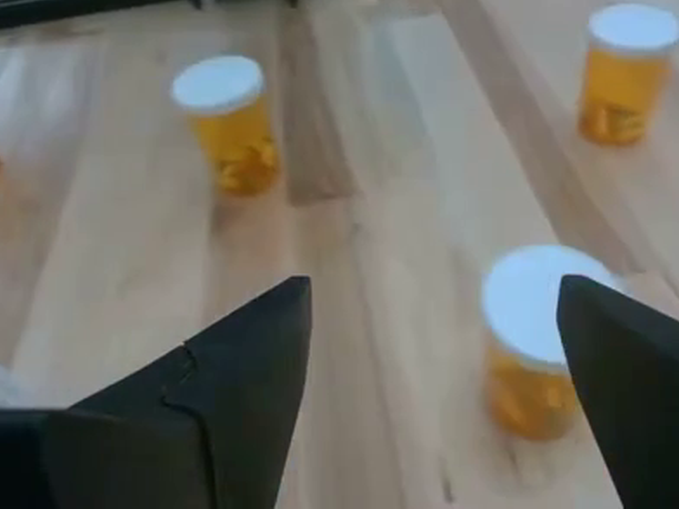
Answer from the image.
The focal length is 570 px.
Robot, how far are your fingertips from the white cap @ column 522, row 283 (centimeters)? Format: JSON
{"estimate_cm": 8.2}
